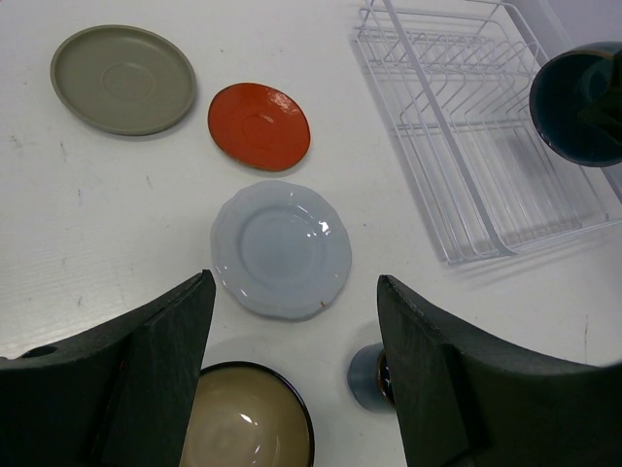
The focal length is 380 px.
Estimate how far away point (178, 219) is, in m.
0.386
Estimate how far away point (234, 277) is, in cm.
37.3
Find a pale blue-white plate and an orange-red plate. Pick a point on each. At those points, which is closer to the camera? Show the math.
Pale blue-white plate: at (282, 253), depth ~ 40.3 cm
Orange-red plate: at (256, 122), depth ~ 45.0 cm
Depths: 40.3 < 45.0
Closer to the camera: pale blue-white plate
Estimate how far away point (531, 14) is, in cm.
76.3
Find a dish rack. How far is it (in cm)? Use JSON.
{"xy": [452, 73], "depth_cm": 62.0}
